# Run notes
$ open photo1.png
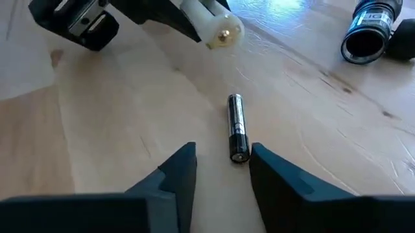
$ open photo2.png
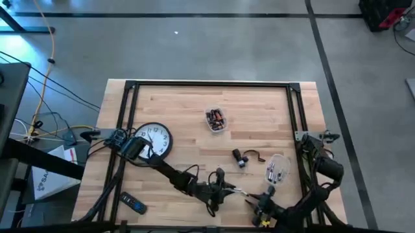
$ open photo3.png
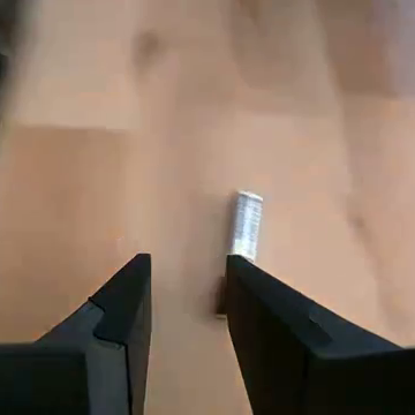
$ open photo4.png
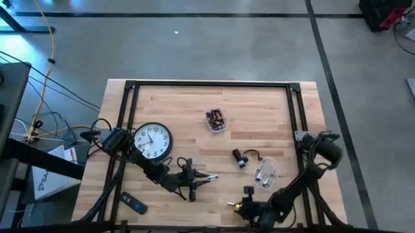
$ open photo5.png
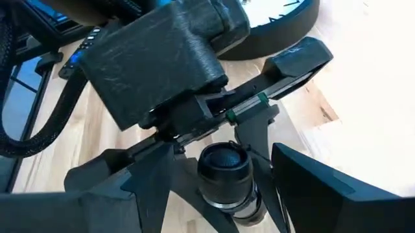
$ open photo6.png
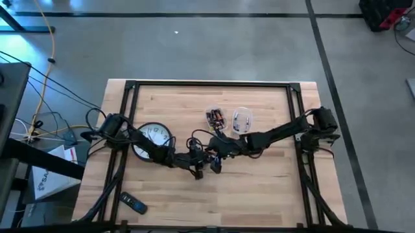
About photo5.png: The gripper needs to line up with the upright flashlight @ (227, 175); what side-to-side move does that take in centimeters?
Maybe 0.1 cm right.
